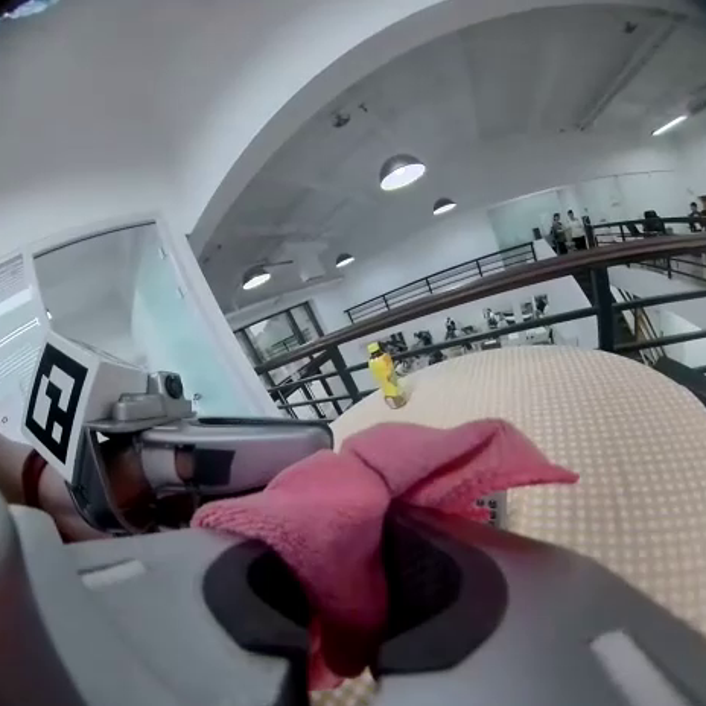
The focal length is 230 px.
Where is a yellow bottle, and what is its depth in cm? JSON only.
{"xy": [382, 365], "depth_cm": 76.7}
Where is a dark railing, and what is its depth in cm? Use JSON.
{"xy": [510, 257], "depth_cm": 633.7}
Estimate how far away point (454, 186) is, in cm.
526.5
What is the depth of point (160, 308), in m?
1.903
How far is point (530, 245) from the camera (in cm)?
589.2
